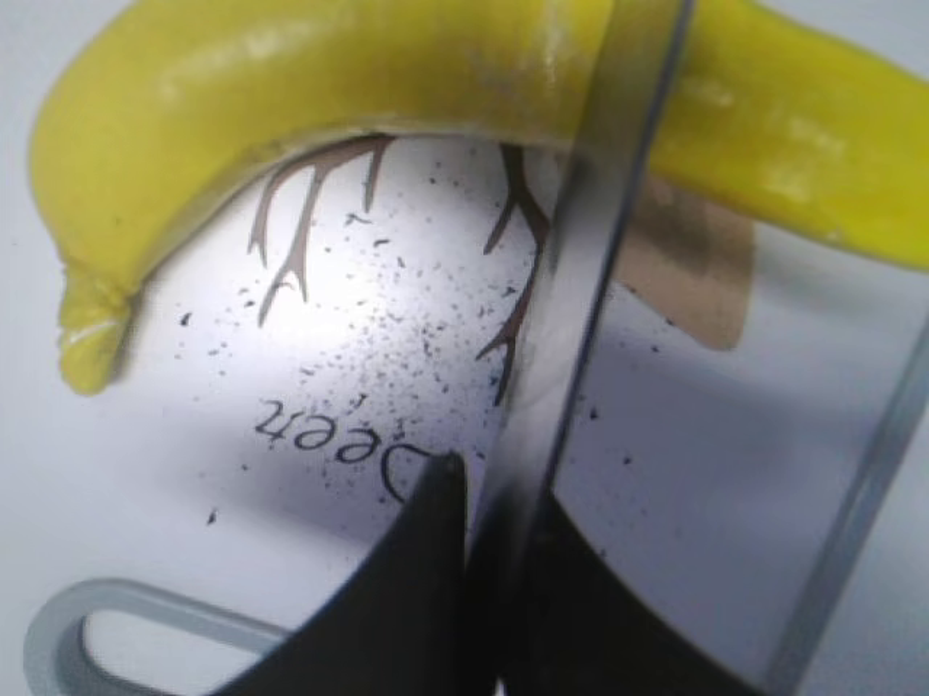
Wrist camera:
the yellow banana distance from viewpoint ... 11.8 cm
